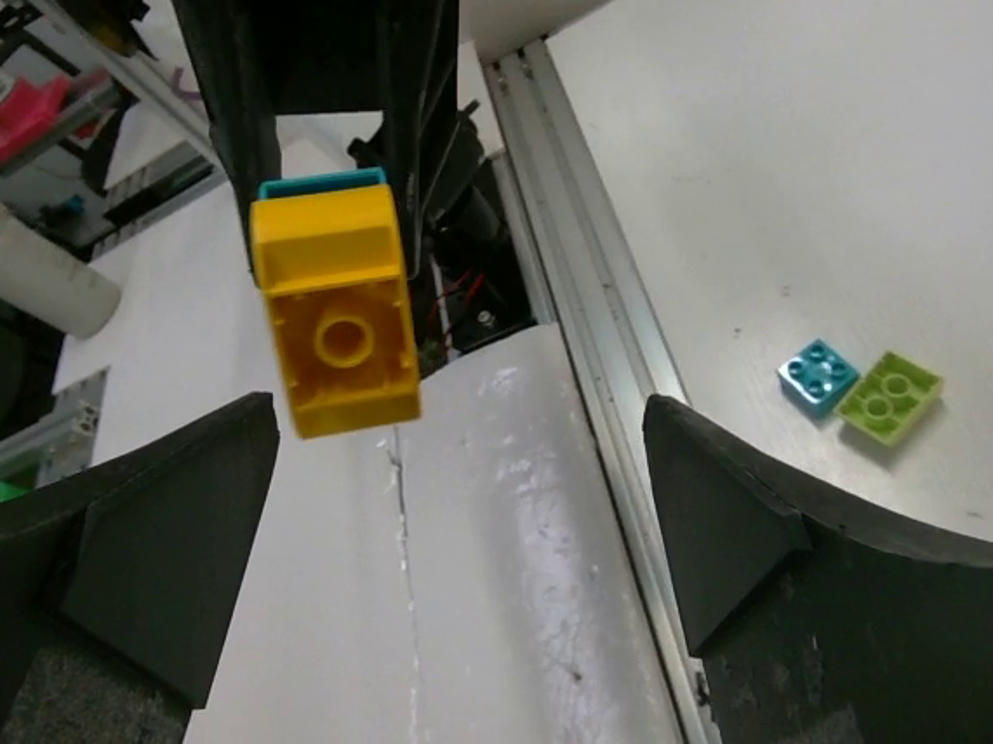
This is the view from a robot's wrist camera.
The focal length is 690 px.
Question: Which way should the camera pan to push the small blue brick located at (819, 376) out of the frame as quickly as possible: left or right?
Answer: left

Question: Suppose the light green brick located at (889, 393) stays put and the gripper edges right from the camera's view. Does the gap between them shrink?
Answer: yes

